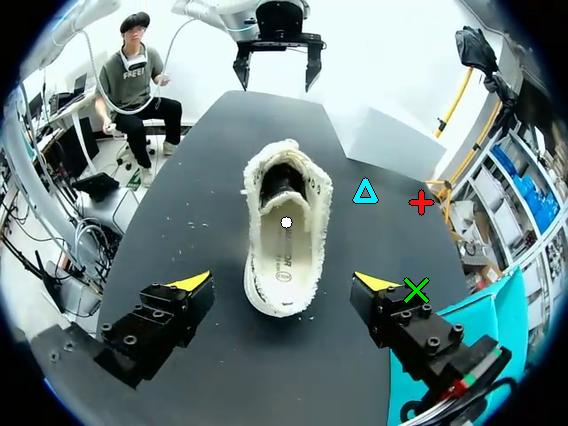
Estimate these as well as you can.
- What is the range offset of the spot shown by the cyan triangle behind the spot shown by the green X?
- 0.295 metres
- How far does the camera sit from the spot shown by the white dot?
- 0.234 metres
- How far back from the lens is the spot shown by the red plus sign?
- 0.389 metres
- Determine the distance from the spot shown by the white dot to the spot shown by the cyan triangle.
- 0.213 metres
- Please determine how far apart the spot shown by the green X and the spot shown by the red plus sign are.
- 0.443 metres
